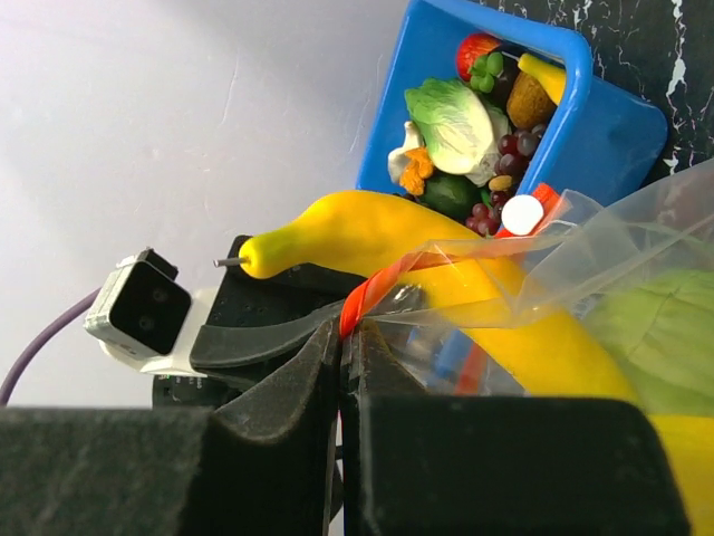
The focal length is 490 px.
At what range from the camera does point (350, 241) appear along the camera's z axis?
187 millimetres

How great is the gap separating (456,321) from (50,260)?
2.021 feet

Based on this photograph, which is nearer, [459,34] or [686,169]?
[686,169]

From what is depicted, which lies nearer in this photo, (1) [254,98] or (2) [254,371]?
(2) [254,371]

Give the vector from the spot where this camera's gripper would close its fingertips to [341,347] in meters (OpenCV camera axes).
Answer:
(0.000, 0.004, -0.012)

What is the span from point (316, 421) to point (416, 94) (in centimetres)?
55.5

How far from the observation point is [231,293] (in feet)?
0.886

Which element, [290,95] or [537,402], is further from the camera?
[290,95]

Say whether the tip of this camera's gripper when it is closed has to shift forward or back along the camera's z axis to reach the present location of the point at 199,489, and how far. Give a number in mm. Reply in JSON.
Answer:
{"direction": "back", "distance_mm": 109}

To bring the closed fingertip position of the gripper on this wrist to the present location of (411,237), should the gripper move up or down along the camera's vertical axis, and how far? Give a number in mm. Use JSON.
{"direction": "up", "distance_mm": 31}

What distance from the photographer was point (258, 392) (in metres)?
0.090

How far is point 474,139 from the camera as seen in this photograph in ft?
1.678

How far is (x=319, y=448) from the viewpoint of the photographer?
0.093 m

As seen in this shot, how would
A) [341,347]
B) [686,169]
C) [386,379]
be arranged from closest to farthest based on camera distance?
[386,379] < [341,347] < [686,169]

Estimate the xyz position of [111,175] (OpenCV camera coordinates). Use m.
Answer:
(-0.322, -0.120, 0.641)

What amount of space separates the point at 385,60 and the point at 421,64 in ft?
0.449

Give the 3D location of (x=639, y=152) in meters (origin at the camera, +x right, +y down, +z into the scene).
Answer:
(0.217, -0.088, 0.363)

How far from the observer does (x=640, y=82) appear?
404 millimetres

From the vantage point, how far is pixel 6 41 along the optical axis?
60.0cm

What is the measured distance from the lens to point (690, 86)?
0.360m

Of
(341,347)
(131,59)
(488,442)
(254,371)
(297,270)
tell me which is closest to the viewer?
(488,442)

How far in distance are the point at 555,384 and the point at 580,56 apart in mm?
224

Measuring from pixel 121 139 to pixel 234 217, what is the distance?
0.175 m

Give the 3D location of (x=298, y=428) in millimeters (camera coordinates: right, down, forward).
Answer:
(-9, 24, 71)

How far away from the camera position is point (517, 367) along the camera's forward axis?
0.616 ft

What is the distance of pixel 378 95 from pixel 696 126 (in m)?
0.479

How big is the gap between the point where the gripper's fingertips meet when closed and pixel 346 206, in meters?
0.056
